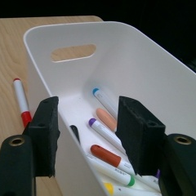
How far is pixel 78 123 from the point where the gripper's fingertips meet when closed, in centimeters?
20.2

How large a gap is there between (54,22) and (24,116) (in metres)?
0.38

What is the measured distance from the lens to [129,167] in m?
0.28

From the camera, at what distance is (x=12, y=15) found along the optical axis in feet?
2.84

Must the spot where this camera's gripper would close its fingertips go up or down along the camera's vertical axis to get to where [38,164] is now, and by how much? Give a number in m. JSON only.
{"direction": "down", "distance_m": 0.021}

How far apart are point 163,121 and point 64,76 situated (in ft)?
0.57

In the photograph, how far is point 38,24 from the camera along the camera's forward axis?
1.673ft

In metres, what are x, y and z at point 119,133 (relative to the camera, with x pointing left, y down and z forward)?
(-0.011, 0.020, 0.100)

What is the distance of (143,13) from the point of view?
1.44 m

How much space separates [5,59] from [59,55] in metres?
0.13

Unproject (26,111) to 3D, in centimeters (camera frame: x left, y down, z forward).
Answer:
(11.9, 2.2, 28.3)

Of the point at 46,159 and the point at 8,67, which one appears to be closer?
the point at 46,159

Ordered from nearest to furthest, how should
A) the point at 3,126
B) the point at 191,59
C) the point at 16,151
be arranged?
the point at 16,151, the point at 3,126, the point at 191,59

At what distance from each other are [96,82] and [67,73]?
7.3 cm

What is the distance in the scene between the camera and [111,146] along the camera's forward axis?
0.30 metres

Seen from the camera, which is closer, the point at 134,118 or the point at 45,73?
the point at 134,118

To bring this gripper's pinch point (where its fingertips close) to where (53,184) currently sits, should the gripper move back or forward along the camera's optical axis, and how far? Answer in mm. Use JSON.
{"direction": "forward", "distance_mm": 126}

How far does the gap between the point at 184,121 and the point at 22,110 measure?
0.25 m

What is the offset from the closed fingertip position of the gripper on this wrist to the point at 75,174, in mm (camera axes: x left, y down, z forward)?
(13, 60, 40)

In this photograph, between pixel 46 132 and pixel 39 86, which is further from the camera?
pixel 39 86

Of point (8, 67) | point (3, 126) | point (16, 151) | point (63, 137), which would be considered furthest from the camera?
point (8, 67)

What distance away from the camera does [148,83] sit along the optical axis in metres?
0.29

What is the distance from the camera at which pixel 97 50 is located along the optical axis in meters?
0.31

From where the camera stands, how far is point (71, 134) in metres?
0.13

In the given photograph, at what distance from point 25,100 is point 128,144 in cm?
25.6

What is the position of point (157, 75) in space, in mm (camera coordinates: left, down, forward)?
(-87, -33, 276)

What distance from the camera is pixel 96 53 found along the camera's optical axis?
312 mm
